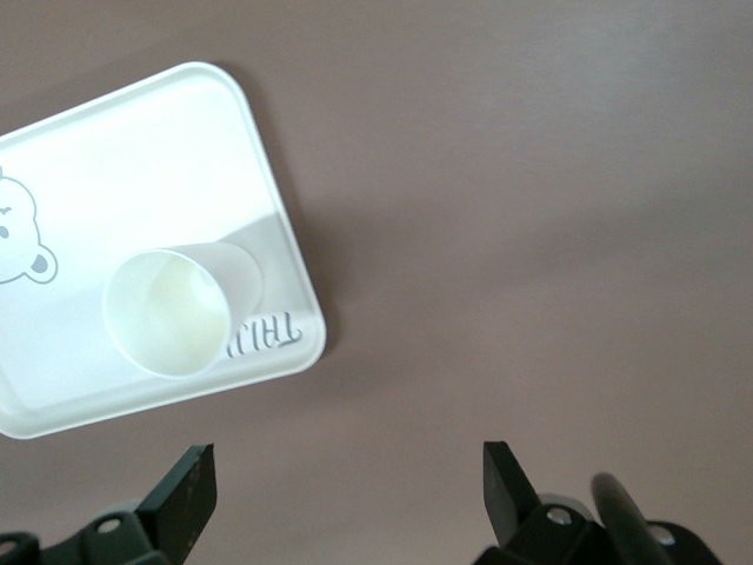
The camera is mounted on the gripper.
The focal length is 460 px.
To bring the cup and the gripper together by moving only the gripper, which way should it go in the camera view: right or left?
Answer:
left
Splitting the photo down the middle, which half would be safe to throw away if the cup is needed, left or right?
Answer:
right
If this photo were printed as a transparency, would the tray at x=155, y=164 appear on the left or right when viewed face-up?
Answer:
left
